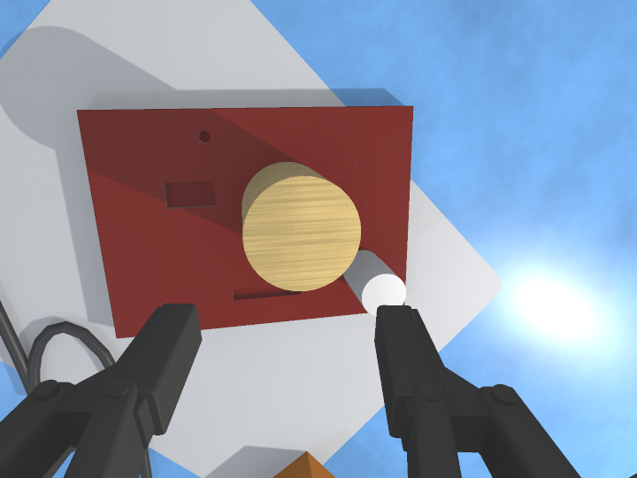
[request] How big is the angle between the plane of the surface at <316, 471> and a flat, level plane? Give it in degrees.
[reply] roughly 90 degrees
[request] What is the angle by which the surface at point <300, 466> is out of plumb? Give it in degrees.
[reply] roughly 0 degrees
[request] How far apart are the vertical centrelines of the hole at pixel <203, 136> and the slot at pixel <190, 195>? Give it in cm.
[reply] roughly 3 centimetres
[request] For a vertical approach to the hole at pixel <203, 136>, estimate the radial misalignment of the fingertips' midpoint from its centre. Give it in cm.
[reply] roughly 6 centimetres
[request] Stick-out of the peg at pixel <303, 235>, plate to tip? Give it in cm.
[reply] roughly 6 centimetres
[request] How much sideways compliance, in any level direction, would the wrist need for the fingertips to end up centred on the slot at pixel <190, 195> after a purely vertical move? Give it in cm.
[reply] roughly 4 centimetres
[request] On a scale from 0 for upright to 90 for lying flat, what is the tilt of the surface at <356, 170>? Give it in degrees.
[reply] roughly 90 degrees
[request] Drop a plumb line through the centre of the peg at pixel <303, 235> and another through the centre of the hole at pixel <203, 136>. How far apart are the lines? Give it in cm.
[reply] roughly 6 centimetres
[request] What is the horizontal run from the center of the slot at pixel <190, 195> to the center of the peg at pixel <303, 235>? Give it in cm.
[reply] roughly 5 centimetres
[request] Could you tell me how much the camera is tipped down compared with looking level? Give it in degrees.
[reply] roughly 71 degrees
